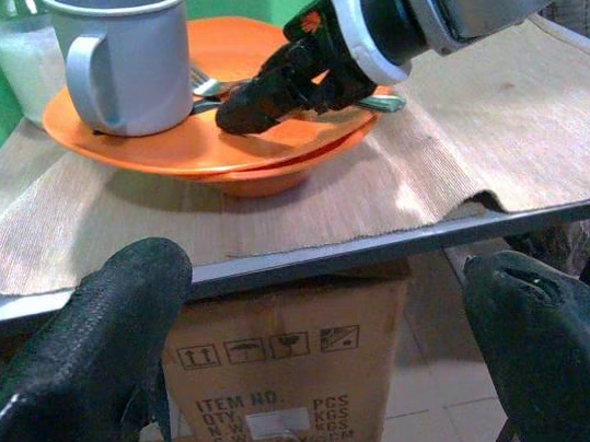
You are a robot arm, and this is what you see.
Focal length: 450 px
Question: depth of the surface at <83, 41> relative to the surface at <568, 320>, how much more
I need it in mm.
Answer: 159 mm, approximately.

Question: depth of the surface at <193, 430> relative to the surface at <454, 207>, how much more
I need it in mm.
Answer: 385 mm, approximately.

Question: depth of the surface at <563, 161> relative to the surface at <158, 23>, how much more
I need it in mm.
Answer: 90 mm, approximately.

